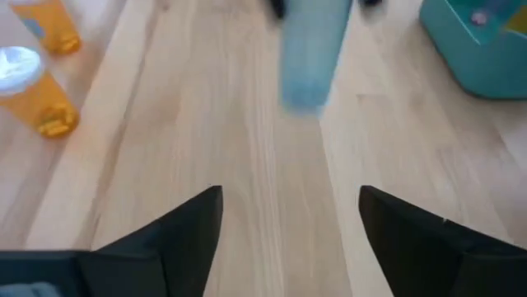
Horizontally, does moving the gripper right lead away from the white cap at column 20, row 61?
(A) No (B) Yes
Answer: (B) Yes
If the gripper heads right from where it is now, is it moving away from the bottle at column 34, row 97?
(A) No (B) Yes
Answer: (B) Yes
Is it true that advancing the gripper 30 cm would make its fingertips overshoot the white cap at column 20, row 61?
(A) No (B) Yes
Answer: (B) Yes
